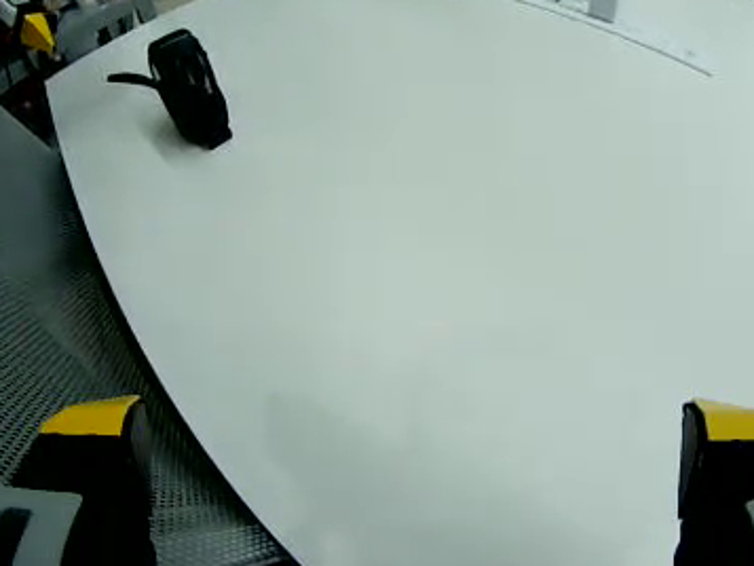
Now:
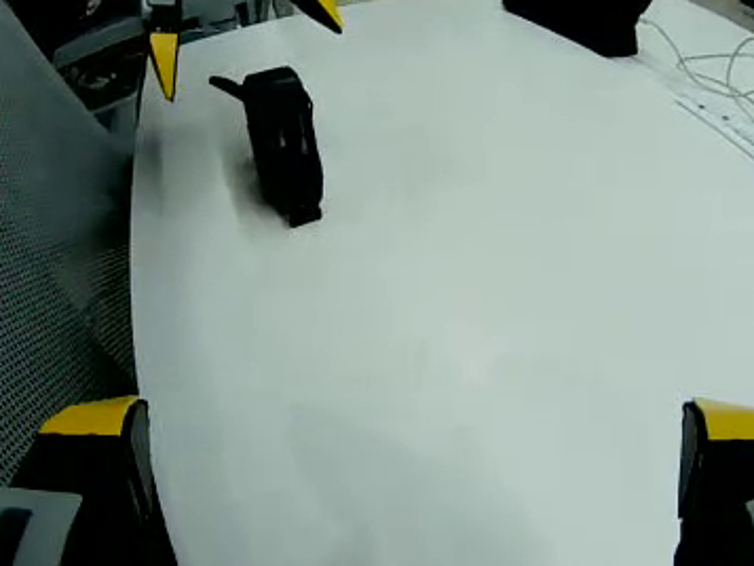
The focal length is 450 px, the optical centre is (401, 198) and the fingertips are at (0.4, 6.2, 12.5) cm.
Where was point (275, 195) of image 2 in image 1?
[190, 131]
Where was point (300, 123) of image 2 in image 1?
[202, 63]
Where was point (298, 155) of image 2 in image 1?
[205, 94]
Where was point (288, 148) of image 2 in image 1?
[196, 87]
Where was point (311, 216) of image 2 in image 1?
[223, 138]
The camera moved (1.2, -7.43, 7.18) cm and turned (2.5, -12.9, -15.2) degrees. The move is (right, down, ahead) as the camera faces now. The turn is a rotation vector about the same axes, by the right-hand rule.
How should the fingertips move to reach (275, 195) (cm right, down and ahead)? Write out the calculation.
Same point in image 1: (190, 131)
Lens distortion: too large to triangulate
Estimated depth ≈ 31.3 cm
Right of the camera ≈ -9.0 cm
Down from the camera ≈ -0.2 cm
Offset = (right, down, depth) − fingertips = (-9.0, -0.2, 31.3) − (0.4, 6.2, 12.5) = (-9.4, -6.4, 18.8) cm
Between the fingers? no
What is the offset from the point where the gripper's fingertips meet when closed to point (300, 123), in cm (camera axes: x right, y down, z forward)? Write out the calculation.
Same point in image 1: (202, 63)
Lens distortion: too large to triangulate
Estimated depth ≈ 29.3 cm
Right of the camera ≈ -6.8 cm
Down from the camera ≈ -5.0 cm
Offset = (right, down, depth) − fingertips = (-6.8, -5.0, 29.3) − (0.4, 6.2, 12.5) = (-7.2, -11.2, 16.8) cm
Between the fingers? no
